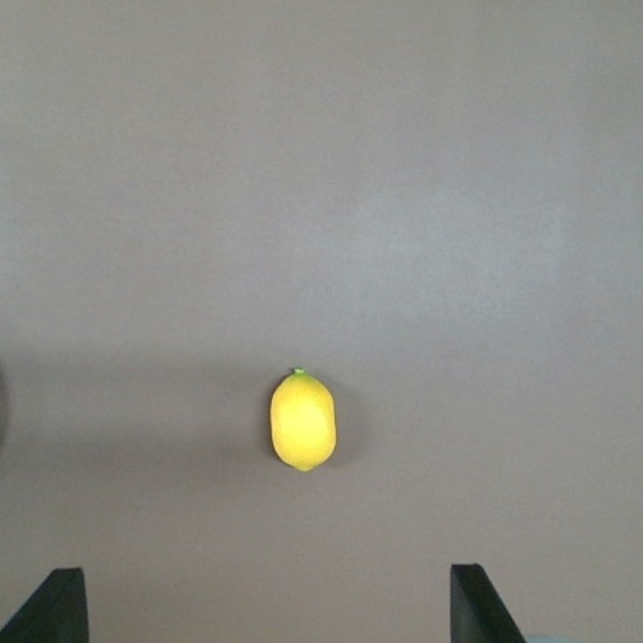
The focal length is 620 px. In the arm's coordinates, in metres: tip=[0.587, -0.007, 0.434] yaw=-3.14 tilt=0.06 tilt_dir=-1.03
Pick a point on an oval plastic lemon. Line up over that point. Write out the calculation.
Oval plastic lemon: at (301, 402)
Spot straight below the gripper: (307, 387)
Error right in the image: about -0.005 m
Error up in the image: about -0.012 m
Image right, in the arm's axes = (cos(yaw), sin(yaw)) = (cos(-3.14), sin(-3.14)) = (-1.000, -0.002)
Image up, in the arm's axes = (-sin(yaw), cos(yaw)) = (0.002, -1.000)
Move = error right * image right + error up * image up = -0.005 * (-1.000, -0.002) + (-0.012) * (0.002, -1.000) = (0.005, 0.012) m
New position = tip + move = (0.587, -0.007) + (0.005, 0.012) = (0.592, 0.005) m
Distance to move = sqrt(0.005^2 + 0.012^2) = 0.013 m
Lined up before moving (within 0.02 m)? 0.013 < 0.02, so yes
